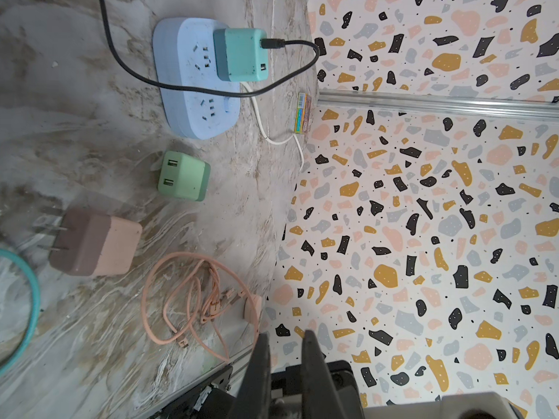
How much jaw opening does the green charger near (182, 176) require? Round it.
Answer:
5 centimetres
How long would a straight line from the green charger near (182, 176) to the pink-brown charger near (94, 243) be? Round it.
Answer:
9 centimetres
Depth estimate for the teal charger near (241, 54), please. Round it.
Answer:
23 centimetres
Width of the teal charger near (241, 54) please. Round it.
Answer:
5 centimetres
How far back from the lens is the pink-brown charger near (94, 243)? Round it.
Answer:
17 centimetres
